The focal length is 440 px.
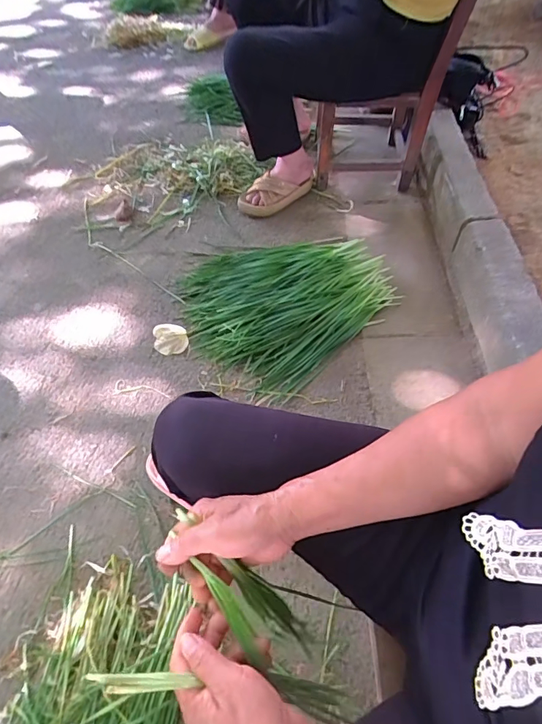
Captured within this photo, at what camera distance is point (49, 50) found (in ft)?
6.766

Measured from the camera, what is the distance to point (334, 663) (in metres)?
0.681

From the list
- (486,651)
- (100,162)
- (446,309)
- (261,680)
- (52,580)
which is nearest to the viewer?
(486,651)

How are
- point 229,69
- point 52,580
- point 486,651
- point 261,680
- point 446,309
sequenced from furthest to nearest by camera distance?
point 446,309 > point 229,69 > point 52,580 > point 261,680 > point 486,651

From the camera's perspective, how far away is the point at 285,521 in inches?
14.46

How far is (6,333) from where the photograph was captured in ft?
3.460

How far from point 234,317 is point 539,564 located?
0.853 meters

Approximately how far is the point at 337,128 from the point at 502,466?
59.67 inches

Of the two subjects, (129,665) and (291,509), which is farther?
(129,665)

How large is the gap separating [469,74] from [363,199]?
29.56 inches

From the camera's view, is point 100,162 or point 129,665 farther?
point 100,162

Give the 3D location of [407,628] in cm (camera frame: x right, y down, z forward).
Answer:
(12.1, 23.7, 39.4)

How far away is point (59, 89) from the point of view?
5.909ft

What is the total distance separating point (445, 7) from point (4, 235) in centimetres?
143.4

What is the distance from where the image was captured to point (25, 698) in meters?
0.643

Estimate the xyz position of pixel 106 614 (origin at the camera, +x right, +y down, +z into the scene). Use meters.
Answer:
(-0.258, 0.395, 0.692)

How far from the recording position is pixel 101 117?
167.0 centimetres

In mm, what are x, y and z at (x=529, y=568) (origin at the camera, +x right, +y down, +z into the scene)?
(137, 109, 234)

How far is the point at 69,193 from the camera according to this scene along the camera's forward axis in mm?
1372

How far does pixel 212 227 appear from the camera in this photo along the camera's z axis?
127.2 centimetres

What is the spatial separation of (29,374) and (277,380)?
0.551m

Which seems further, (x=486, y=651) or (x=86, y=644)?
(x=86, y=644)

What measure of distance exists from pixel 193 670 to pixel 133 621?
43.0 cm
